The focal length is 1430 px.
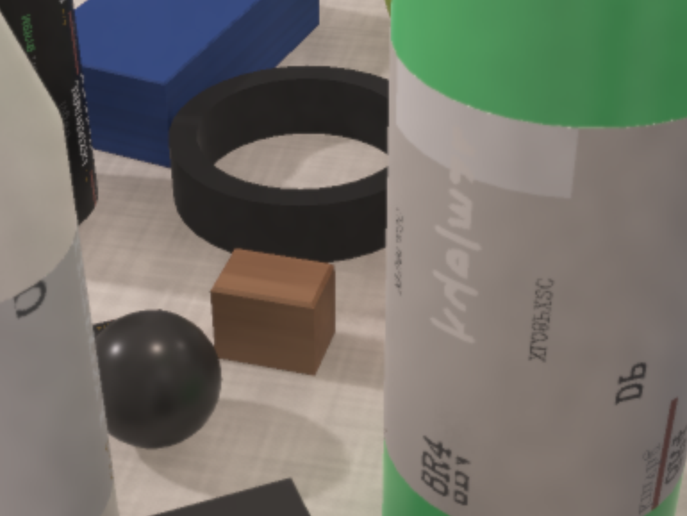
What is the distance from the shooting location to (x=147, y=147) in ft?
1.758

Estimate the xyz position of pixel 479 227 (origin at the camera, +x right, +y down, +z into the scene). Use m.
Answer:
(0.027, -0.006, 0.287)

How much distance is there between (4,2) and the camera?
0.436m

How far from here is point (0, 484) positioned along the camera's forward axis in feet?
1.006

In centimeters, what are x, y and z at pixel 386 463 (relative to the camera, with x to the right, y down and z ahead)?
(1.1, 5.2, 36.1)

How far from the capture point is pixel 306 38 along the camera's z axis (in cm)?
62.2

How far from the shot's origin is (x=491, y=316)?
0.978 ft

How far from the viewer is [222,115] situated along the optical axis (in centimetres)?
53.4

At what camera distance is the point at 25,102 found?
0.910 feet

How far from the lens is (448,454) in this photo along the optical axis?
32.7cm

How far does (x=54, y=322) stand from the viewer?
0.297 m
